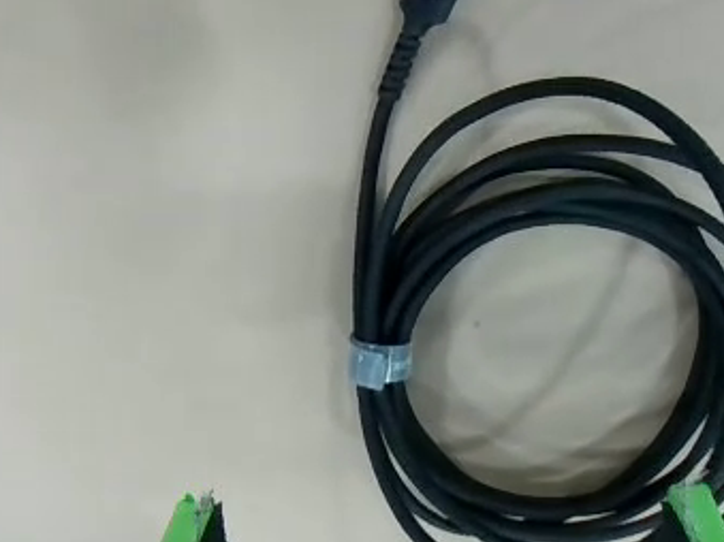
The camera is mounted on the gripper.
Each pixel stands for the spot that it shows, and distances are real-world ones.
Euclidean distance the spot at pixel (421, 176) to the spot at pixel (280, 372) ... 0.073 m
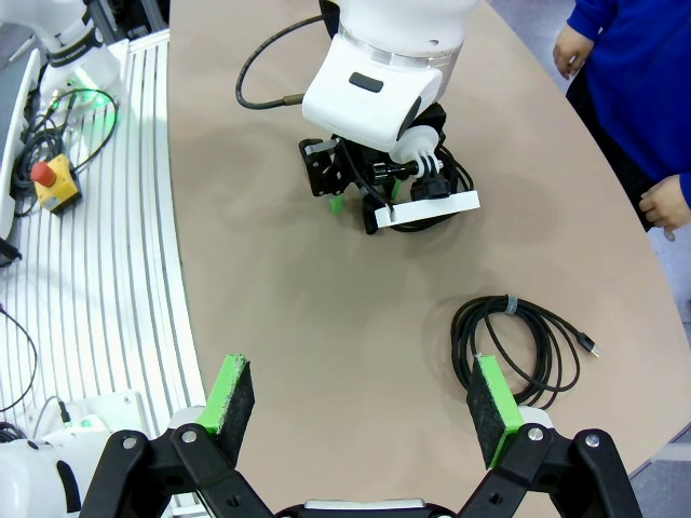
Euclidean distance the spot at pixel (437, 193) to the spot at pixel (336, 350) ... 0.195 m
